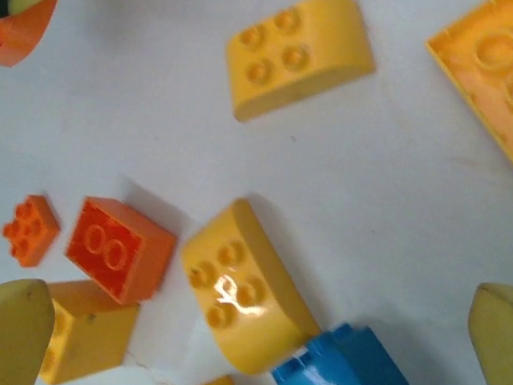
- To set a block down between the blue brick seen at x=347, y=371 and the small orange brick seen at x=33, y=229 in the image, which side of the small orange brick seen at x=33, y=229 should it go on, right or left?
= right
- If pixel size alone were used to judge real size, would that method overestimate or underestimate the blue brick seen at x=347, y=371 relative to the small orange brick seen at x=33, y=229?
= overestimate
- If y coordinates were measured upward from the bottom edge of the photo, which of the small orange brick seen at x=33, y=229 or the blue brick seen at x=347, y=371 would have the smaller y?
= the blue brick
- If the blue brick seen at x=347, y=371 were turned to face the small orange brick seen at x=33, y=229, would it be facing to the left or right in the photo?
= left
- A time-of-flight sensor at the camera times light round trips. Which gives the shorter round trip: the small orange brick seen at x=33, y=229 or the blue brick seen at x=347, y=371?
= the blue brick
